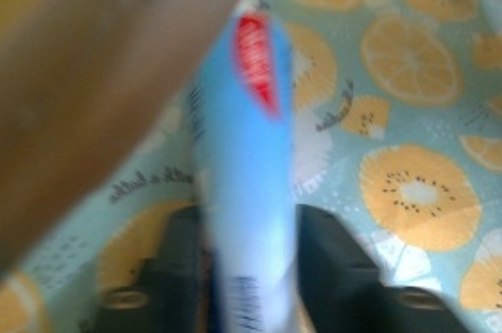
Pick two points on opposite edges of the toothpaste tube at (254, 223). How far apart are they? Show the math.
Physical span ~ 2.0 cm
Endpoints: (206, 229), (295, 218)
Span in the image = sqrt((295 - 206)**2 + (229 - 218)**2) = 90 px
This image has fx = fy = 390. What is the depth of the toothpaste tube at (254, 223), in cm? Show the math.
Distance from the camera = focal length * physical span / span in the image = 390 * 2.0 / 90 = 8.7 cm
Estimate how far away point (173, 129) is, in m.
0.14
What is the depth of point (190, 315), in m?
0.08
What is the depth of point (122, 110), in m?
0.13
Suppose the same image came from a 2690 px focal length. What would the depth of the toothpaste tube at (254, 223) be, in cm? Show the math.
Distance from the camera = focal length * physical span / span in the image = 2690 * 2.0 / 90 = 59.8 cm
